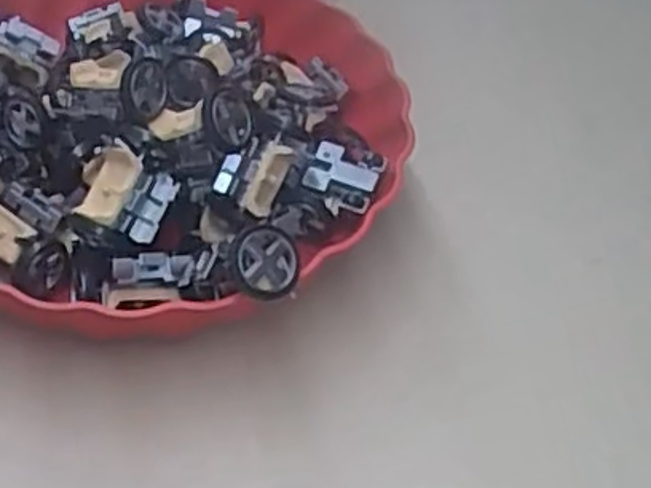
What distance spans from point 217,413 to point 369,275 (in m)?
0.096

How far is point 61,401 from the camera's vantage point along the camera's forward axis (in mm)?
382

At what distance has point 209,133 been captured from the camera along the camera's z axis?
0.391 m

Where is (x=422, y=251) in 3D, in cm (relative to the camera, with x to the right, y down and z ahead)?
(4.1, 0.2, 45.3)

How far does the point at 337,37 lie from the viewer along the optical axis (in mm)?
498

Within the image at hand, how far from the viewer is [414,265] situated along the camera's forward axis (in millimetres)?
447

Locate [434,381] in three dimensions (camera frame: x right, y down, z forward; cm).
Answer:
(4.1, 5.4, 41.0)

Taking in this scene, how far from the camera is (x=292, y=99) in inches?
17.61

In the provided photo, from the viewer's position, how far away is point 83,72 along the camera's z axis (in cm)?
41.2

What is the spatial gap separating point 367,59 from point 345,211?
3.87 inches

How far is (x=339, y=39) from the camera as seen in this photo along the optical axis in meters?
0.497

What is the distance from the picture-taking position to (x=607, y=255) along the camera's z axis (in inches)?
18.52

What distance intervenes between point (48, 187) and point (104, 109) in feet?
0.154

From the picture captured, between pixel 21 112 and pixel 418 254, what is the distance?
18.9cm

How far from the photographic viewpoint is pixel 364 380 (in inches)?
16.00

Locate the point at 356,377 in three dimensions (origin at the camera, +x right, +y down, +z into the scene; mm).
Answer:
(10, 53, 407)
